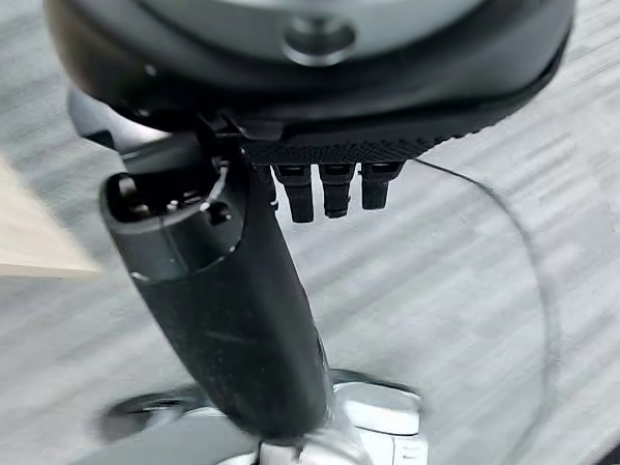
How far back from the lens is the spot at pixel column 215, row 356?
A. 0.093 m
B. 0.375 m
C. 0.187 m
A
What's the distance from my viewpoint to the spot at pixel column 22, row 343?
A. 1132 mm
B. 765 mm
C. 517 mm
C
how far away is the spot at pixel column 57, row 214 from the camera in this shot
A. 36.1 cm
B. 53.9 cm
B
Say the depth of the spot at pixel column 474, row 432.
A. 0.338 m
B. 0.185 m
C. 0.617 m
C
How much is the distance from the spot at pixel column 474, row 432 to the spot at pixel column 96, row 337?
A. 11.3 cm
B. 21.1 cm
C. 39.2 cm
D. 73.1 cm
D
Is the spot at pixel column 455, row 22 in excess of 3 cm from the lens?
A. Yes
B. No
A
